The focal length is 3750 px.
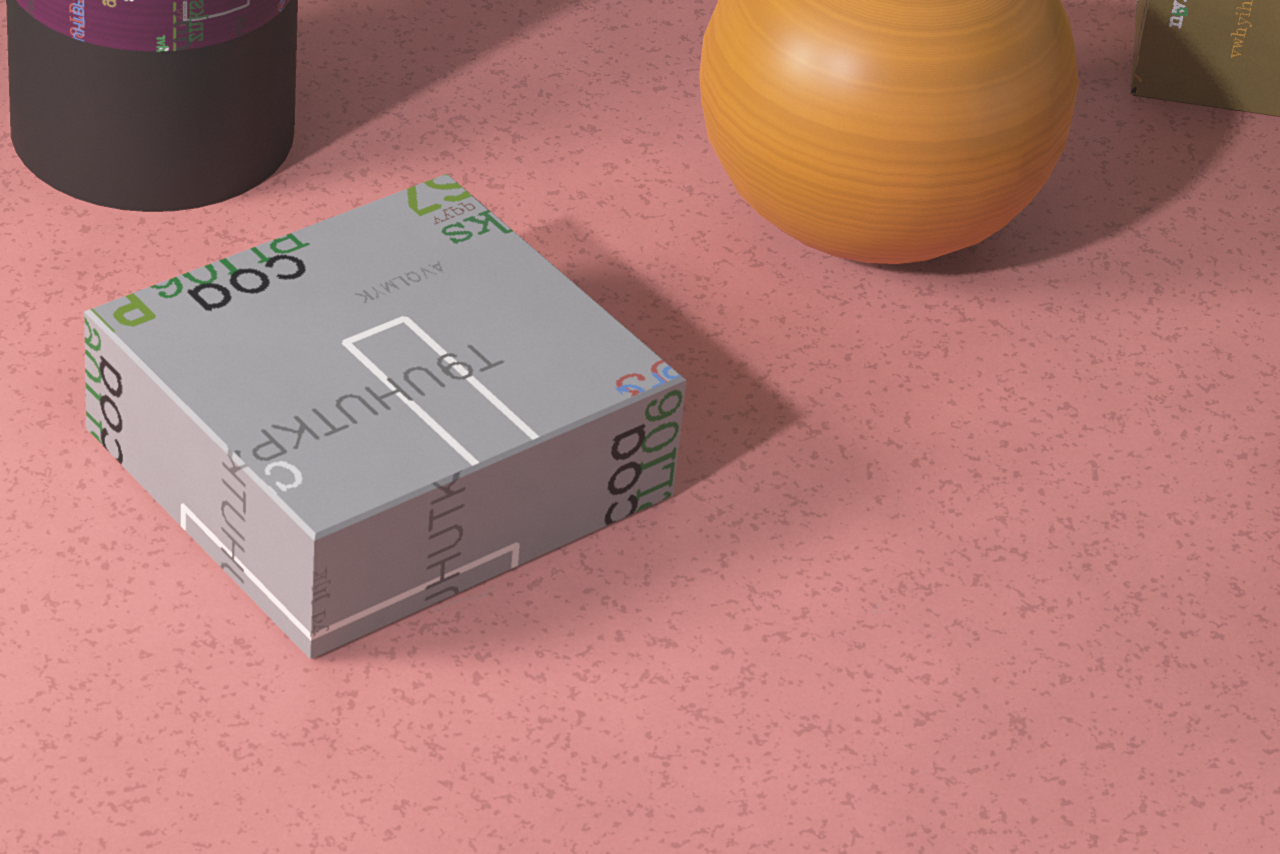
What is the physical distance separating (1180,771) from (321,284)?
0.606ft

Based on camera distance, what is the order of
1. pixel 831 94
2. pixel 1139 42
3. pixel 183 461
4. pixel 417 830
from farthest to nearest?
pixel 1139 42
pixel 831 94
pixel 183 461
pixel 417 830

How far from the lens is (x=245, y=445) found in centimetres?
67.3

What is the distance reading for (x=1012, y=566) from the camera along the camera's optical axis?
710 millimetres

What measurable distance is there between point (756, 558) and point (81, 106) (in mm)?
171

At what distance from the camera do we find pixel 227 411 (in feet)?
2.230

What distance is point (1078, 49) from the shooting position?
2.784ft

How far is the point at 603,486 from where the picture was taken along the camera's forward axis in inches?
27.59

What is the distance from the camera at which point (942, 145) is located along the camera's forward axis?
0.736 m

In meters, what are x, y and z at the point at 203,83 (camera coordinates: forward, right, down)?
(0.757, -0.088, -0.069)

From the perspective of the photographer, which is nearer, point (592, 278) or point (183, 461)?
point (183, 461)

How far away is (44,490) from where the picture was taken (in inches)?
27.74

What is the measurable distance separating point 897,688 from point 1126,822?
5.0 centimetres

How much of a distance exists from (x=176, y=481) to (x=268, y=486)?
35mm

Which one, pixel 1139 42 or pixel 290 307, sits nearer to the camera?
pixel 290 307

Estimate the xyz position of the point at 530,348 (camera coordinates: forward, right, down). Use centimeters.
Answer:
(70.1, -2.0, -1.5)

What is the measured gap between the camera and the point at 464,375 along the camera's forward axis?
2.274 feet

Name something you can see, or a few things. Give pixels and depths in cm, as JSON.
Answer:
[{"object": "box", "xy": [380, 410], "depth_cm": 68.3}]
